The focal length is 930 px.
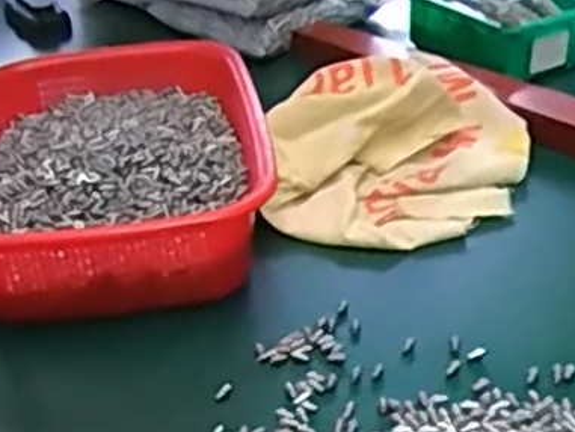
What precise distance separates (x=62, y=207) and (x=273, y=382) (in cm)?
17.3

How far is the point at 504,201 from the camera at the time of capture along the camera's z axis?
0.63 metres

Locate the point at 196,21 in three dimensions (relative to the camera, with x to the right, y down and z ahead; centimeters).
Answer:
(-9.0, -19.2, 92.7)

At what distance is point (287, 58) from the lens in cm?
89.6

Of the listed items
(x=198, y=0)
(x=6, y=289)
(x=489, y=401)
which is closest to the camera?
(x=489, y=401)

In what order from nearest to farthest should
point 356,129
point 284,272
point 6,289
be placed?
point 6,289 → point 284,272 → point 356,129

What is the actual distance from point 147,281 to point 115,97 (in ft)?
0.74

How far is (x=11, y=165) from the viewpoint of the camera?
24.07 inches

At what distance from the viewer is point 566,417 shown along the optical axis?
45.7 cm

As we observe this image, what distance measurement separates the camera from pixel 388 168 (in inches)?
26.53

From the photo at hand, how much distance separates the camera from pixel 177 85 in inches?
28.63

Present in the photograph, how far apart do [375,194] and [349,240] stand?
6.0 centimetres

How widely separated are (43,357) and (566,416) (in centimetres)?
28.5

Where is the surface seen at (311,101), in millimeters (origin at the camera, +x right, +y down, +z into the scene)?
(16, -80, 665)

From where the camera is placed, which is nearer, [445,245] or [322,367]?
[322,367]

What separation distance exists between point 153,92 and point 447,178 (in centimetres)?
23.7

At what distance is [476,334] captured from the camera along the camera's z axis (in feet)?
1.69

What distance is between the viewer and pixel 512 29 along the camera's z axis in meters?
0.78

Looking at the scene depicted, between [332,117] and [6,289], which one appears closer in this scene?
[6,289]

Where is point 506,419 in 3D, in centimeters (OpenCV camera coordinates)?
(10.5, 9.8, 45.7)

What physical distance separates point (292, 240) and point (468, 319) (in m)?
0.14

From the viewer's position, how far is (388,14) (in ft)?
3.22

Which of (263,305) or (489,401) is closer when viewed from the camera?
(489,401)
